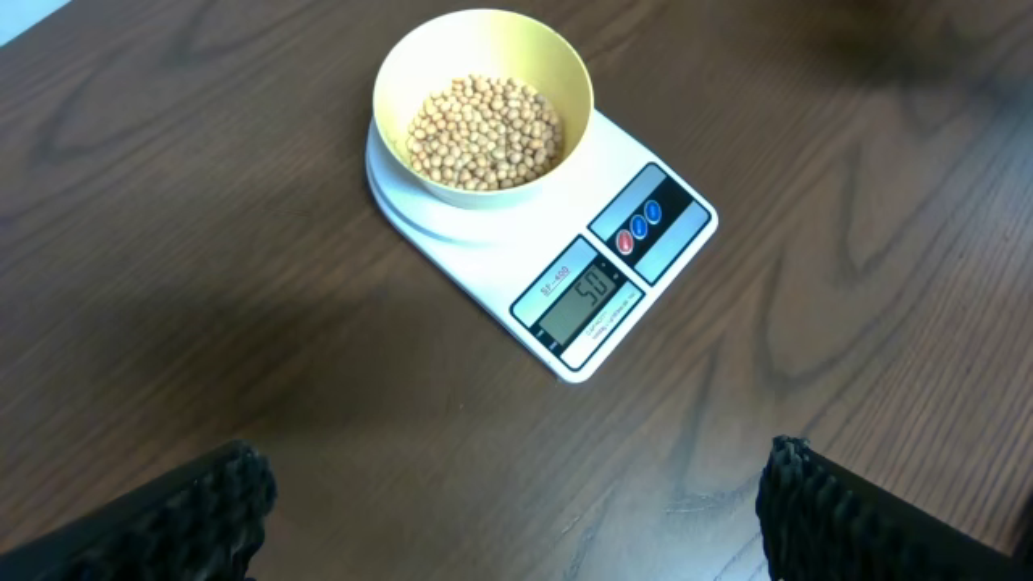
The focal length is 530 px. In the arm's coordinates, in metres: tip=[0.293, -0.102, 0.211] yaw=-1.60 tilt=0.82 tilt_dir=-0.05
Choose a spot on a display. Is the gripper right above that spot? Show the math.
Display: at (589, 291)
Where the gripper would land: (509, 484)
Offset right in the picture: about 0.047 m
Offset up in the picture: about 0.109 m
Picture right, in the arm's axes = (cos(yaw), sin(yaw)) = (cos(-1.60), sin(-1.60)) = (-0.029, -1.000)
Picture up, in the arm's axes = (-sin(yaw), cos(yaw)) = (1.000, -0.029)
Move = offset right * picture right + offset up * picture up = 0.047 * (-0.029, -1.000) + 0.109 * (1.000, -0.029) = (0.108, -0.050) m
Target = tip + move = (0.293, -0.102) + (0.108, -0.050) = (0.401, -0.152) m
Distance to move = sqrt(0.108^2 + (-0.050)^2) = 0.119 m
Lined up (within 0.02 m)? 0.119 >= 0.02, so no
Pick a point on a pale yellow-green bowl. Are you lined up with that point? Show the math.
Pale yellow-green bowl: at (493, 42)
Where the gripper would land: (509, 484)
Offset right in the picture: about -0.014 m
Offset up in the picture: about 0.249 m
Picture right, in the arm's axes = (cos(yaw), sin(yaw)) = (cos(-1.60), sin(-1.60)) = (-0.029, -1.000)
Picture up, in the arm's axes = (-sin(yaw), cos(yaw)) = (1.000, -0.029)
Move = offset right * picture right + offset up * picture up = -0.014 * (-0.029, -1.000) + 0.249 * (1.000, -0.029) = (0.249, 0.007) m
Target = tip + move = (0.293, -0.102) + (0.249, 0.007) = (0.542, -0.095) m
Distance to move = sqrt(0.249^2 + 0.007^2) = 0.249 m
Lined up (within 0.02 m)? 0.249 >= 0.02, so no
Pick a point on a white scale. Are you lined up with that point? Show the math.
White scale: at (565, 260)
Where the gripper would land: (509, 484)
Offset right in the picture: about 0.032 m
Offset up in the picture: about 0.128 m
Picture right, in the arm's axes = (cos(yaw), sin(yaw)) = (cos(-1.60), sin(-1.60)) = (-0.029, -1.000)
Picture up, in the arm's axes = (-sin(yaw), cos(yaw)) = (1.000, -0.029)
Move = offset right * picture right + offset up * picture up = 0.032 * (-0.029, -1.000) + 0.128 * (1.000, -0.029) = (0.127, -0.036) m
Target = tip + move = (0.293, -0.102) + (0.127, -0.036) = (0.420, -0.138) m
Distance to move = sqrt(0.127^2 + (-0.036)^2) = 0.132 m
Lined up (within 0.02 m)? 0.132 >= 0.02, so no
